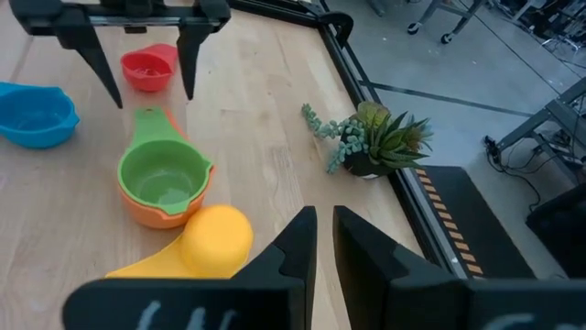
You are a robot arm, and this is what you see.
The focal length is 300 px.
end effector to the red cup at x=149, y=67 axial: 0.323 m
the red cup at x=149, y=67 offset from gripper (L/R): 0.207 m left
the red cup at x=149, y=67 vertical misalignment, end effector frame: 0.041 m up
